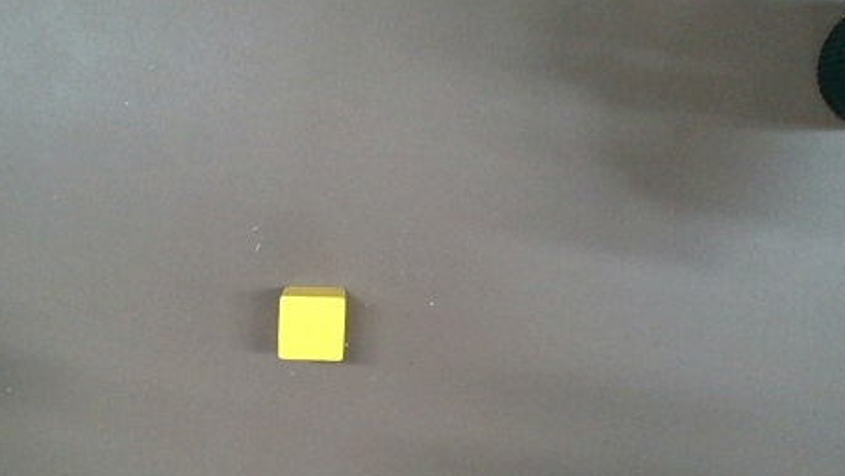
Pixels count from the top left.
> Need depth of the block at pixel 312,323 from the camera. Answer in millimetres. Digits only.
536
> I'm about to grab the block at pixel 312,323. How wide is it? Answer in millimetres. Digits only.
53
